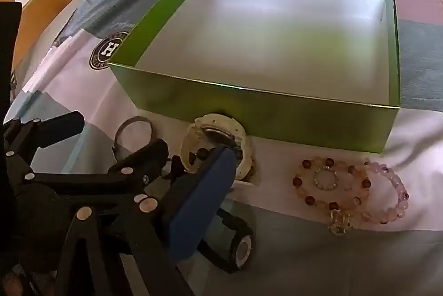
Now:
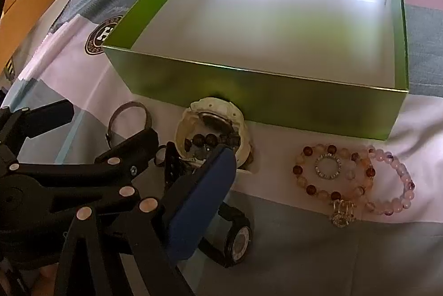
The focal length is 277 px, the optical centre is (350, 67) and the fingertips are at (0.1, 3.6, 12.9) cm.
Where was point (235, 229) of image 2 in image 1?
[239, 237]
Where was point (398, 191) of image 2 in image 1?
[392, 201]
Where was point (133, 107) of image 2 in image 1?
[139, 121]
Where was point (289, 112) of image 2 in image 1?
[289, 128]
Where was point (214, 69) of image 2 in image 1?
[216, 87]
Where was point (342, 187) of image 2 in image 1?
[340, 198]
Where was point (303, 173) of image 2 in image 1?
[302, 185]
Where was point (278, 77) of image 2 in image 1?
[277, 95]
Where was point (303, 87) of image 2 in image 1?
[301, 104]
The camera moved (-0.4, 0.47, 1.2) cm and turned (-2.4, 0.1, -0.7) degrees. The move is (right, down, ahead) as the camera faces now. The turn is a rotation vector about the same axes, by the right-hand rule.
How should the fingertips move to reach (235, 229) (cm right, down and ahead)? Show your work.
Match in image 1: (239, 237)
Lens distortion: too large to triangulate
Depth by eye ≈ 16.2 cm
Right of the camera ≈ -8.3 cm
Down from the camera ≈ 11.7 cm
From the fingertips = (right, down, depth) − fingertips = (-8.3, 11.7, 16.2) − (0.1, 3.6, 12.9) = (-8.4, 8.1, 3.3) cm
Between the fingers? no
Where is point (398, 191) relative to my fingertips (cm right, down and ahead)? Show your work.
Match in image 1: (392, 201)
Lens distortion: too large to triangulate
Depth by eye ≈ 20.1 cm
Right of the camera ≈ 3.7 cm
Down from the camera ≈ 9.8 cm
From the fingertips = (right, down, depth) − fingertips = (3.7, 9.8, 20.1) − (0.1, 3.6, 12.9) = (3.6, 6.2, 7.2) cm
Between the fingers? no
